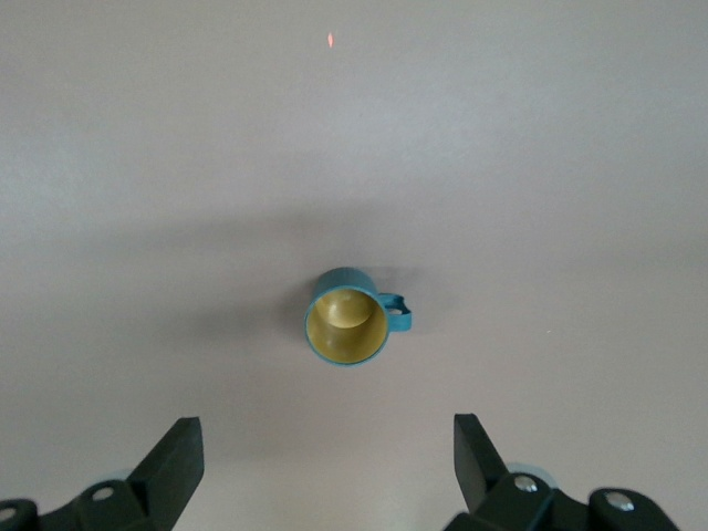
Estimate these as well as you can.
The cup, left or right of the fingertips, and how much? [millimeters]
right: 6mm
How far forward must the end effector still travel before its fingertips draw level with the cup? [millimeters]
around 332mm
